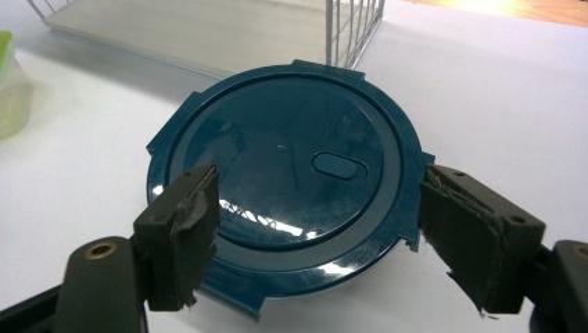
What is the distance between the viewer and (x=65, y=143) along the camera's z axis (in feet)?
0.914

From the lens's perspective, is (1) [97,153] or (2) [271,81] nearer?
(2) [271,81]

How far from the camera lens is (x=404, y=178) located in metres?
0.157

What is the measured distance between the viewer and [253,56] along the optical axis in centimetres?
30.5

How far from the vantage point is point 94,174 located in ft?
0.842

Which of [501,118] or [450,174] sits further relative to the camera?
[501,118]

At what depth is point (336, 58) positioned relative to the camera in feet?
0.937

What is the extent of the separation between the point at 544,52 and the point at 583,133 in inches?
4.01

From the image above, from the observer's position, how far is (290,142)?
176 mm

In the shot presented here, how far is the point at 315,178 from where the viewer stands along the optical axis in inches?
6.43

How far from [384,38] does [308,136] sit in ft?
0.694

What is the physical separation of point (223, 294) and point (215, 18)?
0.319m

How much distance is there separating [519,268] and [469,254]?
0.011m

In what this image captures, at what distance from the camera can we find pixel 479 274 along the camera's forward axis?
75 mm

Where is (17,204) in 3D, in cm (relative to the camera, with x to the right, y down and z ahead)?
(-22.6, 3.1, 24.5)

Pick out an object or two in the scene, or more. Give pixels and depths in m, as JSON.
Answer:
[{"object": "round blue-lidded container", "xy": [284, 172], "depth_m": 0.166}]

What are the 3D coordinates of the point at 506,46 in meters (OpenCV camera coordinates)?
(0.217, -0.122, 0.304)

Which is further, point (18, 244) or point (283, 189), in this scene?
point (18, 244)
